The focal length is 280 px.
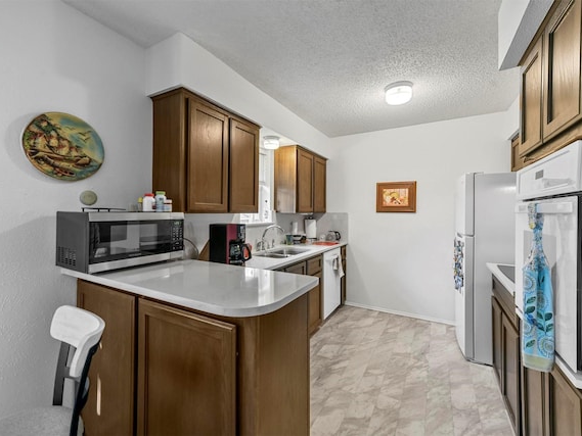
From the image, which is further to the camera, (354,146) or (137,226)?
(354,146)

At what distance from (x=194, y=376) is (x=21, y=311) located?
1055 millimetres

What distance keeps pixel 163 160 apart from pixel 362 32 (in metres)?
1.59

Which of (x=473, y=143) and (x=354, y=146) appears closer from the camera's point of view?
(x=473, y=143)

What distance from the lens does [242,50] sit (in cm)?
201

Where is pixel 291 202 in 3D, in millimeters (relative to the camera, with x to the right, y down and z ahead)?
(-5, -189, 3477)

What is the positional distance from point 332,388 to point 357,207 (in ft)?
8.16

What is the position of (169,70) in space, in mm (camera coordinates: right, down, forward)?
(-824, -993, 1863)

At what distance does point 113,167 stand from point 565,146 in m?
2.26

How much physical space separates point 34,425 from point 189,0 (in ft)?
6.81

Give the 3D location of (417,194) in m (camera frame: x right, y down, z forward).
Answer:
(1.62, -0.30, 3.66)

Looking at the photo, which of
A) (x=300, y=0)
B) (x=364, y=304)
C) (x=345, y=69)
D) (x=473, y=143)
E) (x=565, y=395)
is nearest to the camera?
(x=565, y=395)

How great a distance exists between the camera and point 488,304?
8.13ft

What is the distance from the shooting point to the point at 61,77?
156 centimetres

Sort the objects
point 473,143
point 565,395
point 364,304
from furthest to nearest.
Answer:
1. point 364,304
2. point 473,143
3. point 565,395

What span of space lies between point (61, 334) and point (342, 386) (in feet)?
6.17

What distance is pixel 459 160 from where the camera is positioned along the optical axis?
343 cm

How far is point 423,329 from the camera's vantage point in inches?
130

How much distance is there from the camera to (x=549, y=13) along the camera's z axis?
1.18 m

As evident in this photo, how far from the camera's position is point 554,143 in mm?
1138

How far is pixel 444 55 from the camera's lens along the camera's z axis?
212cm

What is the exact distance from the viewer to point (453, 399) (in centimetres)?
205

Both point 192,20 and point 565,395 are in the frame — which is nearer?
point 565,395
